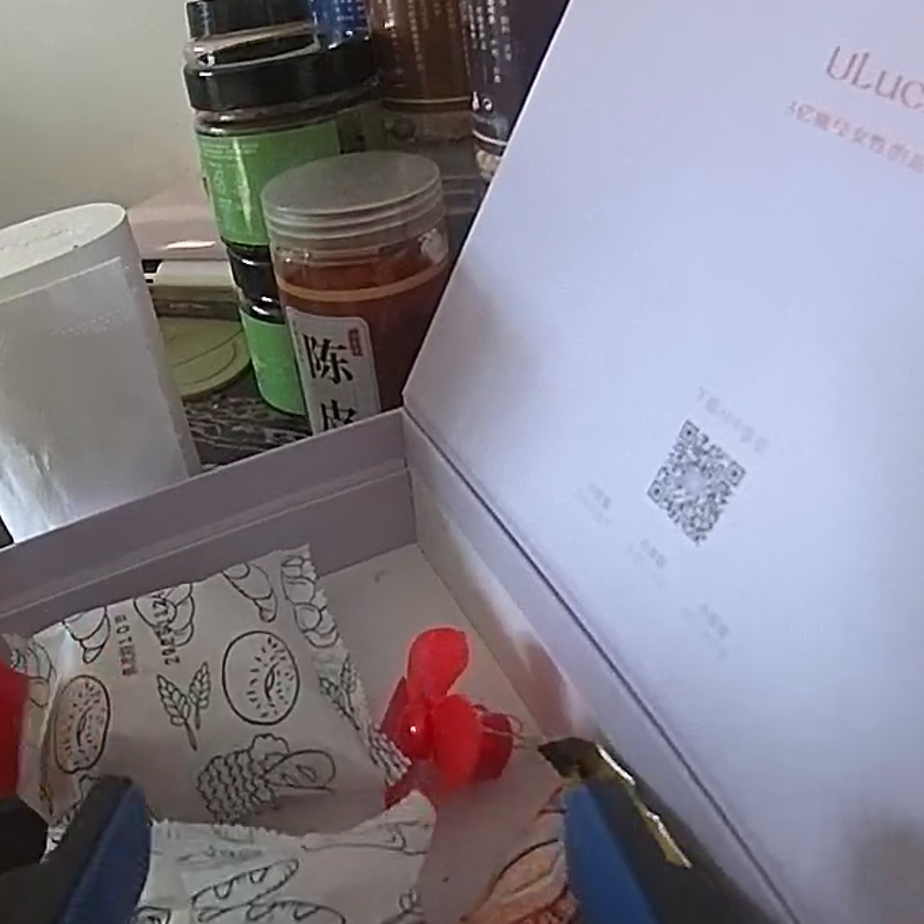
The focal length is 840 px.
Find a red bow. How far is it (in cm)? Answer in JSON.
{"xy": [457, 744], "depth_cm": 20.0}
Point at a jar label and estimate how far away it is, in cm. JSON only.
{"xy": [336, 365], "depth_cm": 27.3}
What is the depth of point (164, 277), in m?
0.432
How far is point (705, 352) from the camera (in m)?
0.154
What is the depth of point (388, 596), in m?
0.276
